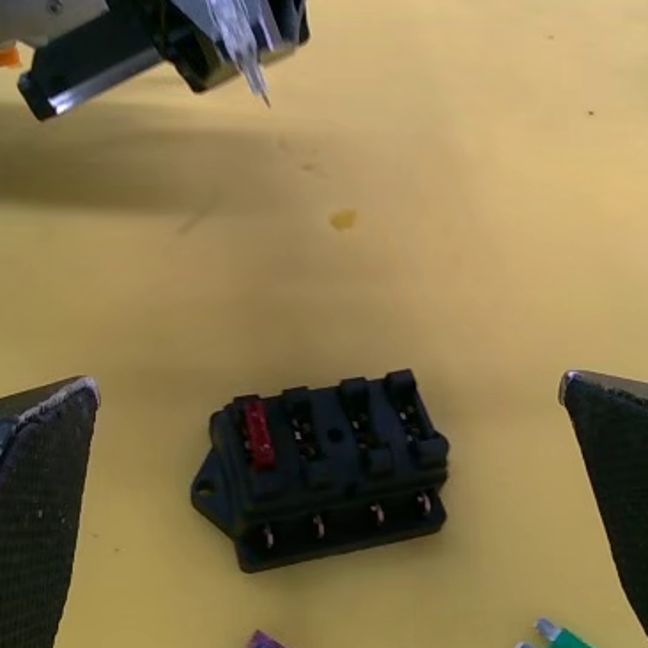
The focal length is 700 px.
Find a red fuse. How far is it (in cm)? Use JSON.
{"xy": [261, 447], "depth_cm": 18.7}
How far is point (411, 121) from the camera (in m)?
0.332
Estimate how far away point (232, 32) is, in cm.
17.2
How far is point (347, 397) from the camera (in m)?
0.205
